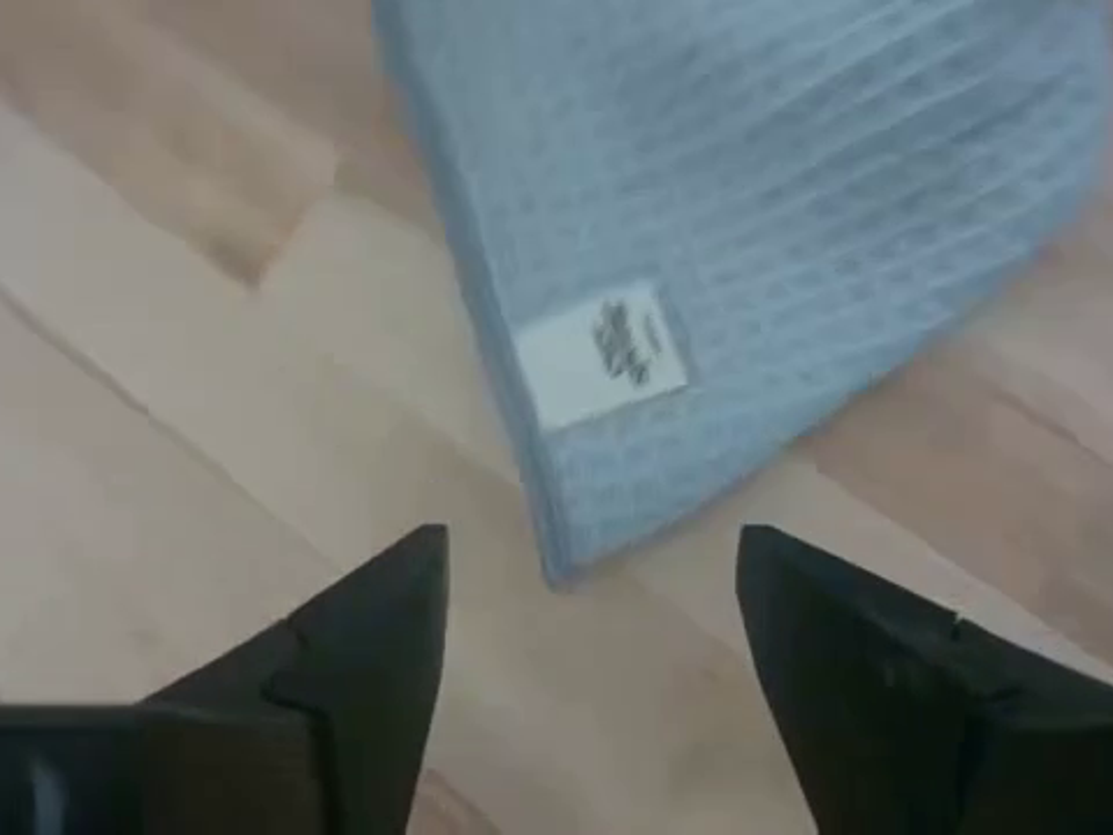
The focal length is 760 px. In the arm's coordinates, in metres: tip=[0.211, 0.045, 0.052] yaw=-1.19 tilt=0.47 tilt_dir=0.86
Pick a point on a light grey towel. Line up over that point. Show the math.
Light grey towel: at (754, 177)
Where the gripper would land: (631, 516)
Offset right in the image ≈ 0.028 m
Offset up in the image ≈ 0.079 m
Image right, in the arm's axes = (cos(yaw), sin(yaw)) = (cos(-1.19), sin(-1.19)) = (0.372, -0.928)
Image up, in the arm's axes = (-sin(yaw), cos(yaw)) = (0.928, 0.372)
Move = offset right × image right + offset up × image up = 0.028 × (0.372, -0.928) + 0.079 × (0.928, 0.372) = (0.084, 0.003) m
New position = tip + move = (0.211, 0.045) + (0.084, 0.003) = (0.295, 0.048) m
Distance to move = √(0.084² + 0.003²) = 0.084 m
Lined up to begin with (within 0.02 m)? 0.084 ≥ 0.02, so no
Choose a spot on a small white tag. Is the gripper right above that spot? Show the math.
Small white tag: at (599, 356)
Where the gripper would land: (631, 516)
Offset right in the image ≈ -0.008 m
Offset up in the image ≈ 0.038 m
Image right, in the arm's axes = (cos(yaw), sin(yaw)) = (cos(-1.19), sin(-1.19)) = (0.372, -0.928)
Image up, in the arm's axes = (-sin(yaw), cos(yaw)) = (0.928, 0.372)
Move = offset right × image right + offset up × image up = -0.008 × (0.372, -0.928) + 0.038 × (0.928, 0.372) = (0.032, 0.022) m
New position = tip + move = (0.211, 0.045) + (0.032, 0.022) = (0.243, 0.067) m
Distance to move = √(0.032² + 0.022²) = 0.039 m
Lined up (within 0.02 m)? 0.039 ≥ 0.02, so no
